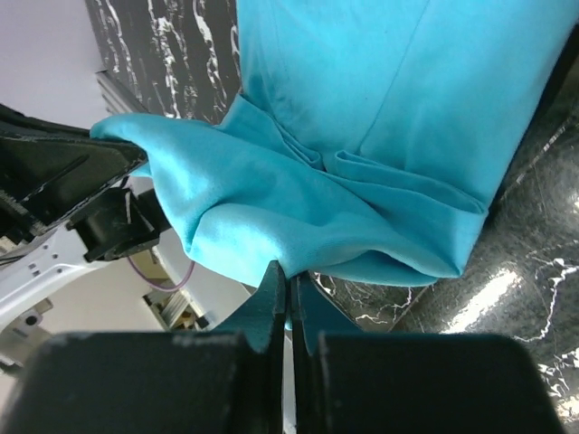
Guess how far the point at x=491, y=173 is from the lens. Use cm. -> approximately 16.3 cm
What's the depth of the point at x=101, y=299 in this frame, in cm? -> approximately 220.8 cm
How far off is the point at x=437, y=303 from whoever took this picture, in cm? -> approximately 24.2 cm
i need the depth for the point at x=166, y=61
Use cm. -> approximately 39.1 cm
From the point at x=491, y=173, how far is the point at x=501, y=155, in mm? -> approximately 9 mm
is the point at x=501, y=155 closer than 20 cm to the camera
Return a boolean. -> true
